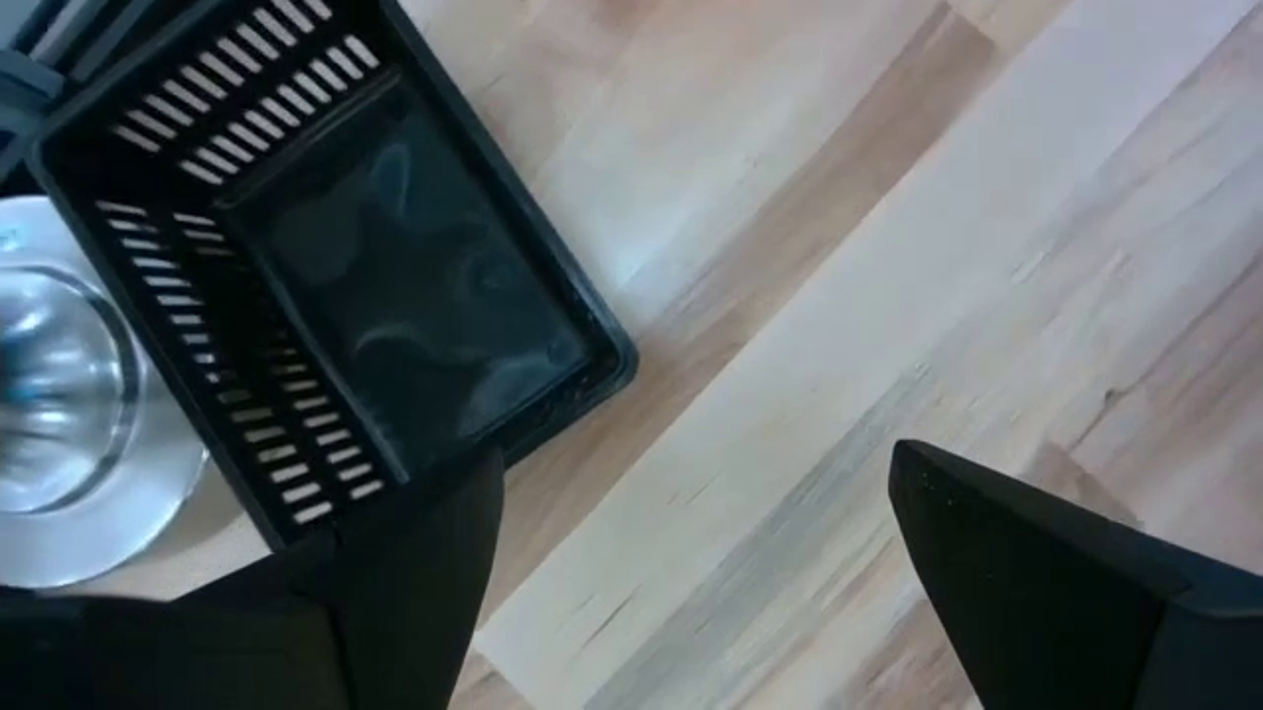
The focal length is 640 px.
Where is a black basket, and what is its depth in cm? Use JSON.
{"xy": [375, 324], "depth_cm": 22.5}
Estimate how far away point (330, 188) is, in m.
0.227
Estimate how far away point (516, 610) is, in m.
0.221
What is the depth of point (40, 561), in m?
0.201
